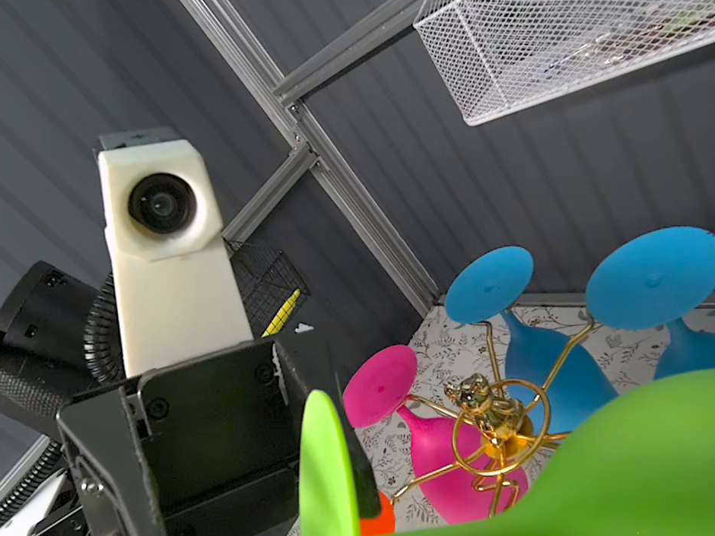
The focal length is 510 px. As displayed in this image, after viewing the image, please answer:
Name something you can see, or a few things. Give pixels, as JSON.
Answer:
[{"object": "wine glass rack", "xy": [492, 429]}]

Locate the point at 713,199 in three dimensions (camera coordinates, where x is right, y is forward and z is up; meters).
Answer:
(0.398, 0.575, 0.069)

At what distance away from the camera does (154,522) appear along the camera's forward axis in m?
0.119

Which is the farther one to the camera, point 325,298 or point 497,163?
point 325,298

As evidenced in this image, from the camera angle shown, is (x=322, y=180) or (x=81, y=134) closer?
(x=81, y=134)

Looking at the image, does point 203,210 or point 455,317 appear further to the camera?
point 455,317

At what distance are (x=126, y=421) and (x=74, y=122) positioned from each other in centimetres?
71.5

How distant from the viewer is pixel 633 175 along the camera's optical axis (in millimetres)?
613

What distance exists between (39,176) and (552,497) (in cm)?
78.1

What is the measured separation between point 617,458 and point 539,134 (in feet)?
1.948

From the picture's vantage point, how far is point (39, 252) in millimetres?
712

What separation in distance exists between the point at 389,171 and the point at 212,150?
29.0cm

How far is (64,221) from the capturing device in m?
0.732

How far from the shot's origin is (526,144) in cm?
68.0

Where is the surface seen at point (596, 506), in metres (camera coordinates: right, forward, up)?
(0.059, 0.118, -0.055)

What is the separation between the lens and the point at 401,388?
0.383 m

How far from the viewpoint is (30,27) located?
2.390 ft

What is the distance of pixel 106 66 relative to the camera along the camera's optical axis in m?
0.777
